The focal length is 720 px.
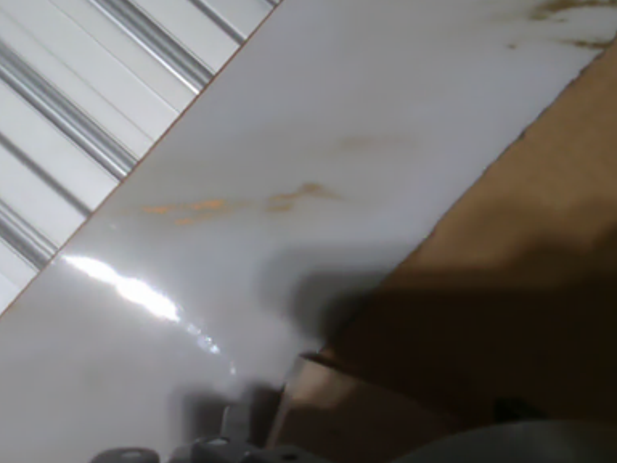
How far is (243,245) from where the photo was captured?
0.896ft

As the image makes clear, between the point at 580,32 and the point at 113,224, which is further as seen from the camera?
the point at 580,32

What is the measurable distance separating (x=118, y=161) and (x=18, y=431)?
4.18 inches

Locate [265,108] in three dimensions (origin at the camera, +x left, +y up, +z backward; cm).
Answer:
(1.6, 4.7, -28.0)

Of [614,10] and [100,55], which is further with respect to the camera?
[614,10]

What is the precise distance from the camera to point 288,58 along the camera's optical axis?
11.15 inches

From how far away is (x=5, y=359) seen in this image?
25.9 cm

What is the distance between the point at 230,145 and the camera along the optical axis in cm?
27.7

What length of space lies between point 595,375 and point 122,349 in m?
0.18

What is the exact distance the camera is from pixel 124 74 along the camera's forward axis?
0.28 metres

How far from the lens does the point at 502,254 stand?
0.28 m

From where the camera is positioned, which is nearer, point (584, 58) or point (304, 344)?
point (304, 344)

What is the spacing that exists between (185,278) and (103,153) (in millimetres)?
57

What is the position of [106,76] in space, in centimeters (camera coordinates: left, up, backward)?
(7.7, 6.0, -27.6)

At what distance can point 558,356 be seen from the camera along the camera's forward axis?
0.28m

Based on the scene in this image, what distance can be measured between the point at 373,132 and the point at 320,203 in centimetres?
3.4

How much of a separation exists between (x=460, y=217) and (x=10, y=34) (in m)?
0.18

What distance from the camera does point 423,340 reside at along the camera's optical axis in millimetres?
274

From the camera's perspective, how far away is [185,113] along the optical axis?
277 millimetres

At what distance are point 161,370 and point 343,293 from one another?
0.07m

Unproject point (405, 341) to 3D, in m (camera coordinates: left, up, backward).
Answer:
(-0.036, -0.041, -0.274)
